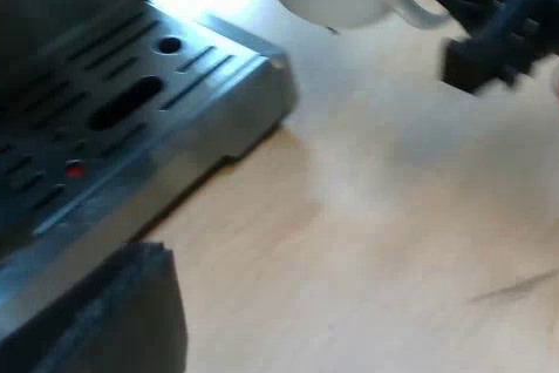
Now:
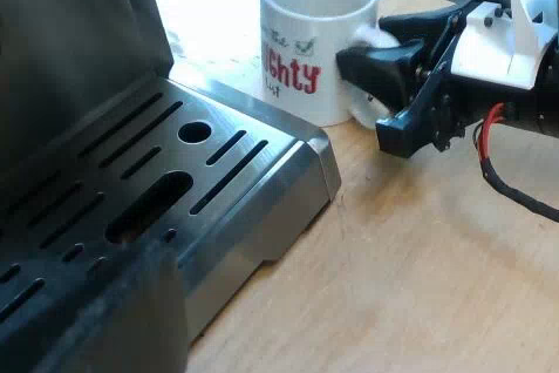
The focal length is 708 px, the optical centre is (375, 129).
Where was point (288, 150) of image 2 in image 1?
[252, 64]
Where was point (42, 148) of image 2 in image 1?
[36, 51]
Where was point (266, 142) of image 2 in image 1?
[233, 56]
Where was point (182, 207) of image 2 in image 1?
[154, 104]
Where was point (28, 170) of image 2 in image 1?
[23, 69]
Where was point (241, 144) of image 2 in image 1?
[211, 57]
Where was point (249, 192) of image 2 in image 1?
[214, 96]
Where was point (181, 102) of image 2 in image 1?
[158, 21]
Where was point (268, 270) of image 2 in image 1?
[232, 165]
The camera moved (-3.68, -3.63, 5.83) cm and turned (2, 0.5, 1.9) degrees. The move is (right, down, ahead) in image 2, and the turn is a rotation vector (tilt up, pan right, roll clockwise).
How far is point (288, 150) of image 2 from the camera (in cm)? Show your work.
Match in image 1: (252, 64)
Lens distortion: small
Without the rotation = (252, 64) rotated by (-2, -0.5, -1.9) degrees = (244, 93)
Disparity in y = 93 - 150 = -57 px
Pixels from centre = 93 - 129 = -36 px
Depth = (focal length * move down - pixels from centre * move ahead) / disparity = (708 * (-3.63) - (-36) * 5.83) / (-57) = (-2570.04 - (-209.88)) / (-57) = -2360.16 / (-57) = 41.4 cm
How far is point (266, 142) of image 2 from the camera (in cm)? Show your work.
Match in image 1: (233, 56)
Lens distortion: small
Without the rotation = (233, 56) rotated by (-2, -0.5, -1.9) degrees = (225, 86)
Disparity in y = 86 - 142 = -56 px
Pixels from centre = 86 - 129 = -43 px
Depth = (focal length * move down - pixels from centre * move ahead) / disparity = (708 * (-3.63) - (-43) * 5.83) / (-56) = (-2570.04 - (-250.69)) / (-56) = -2319.35 / (-56) = 41.4 cm
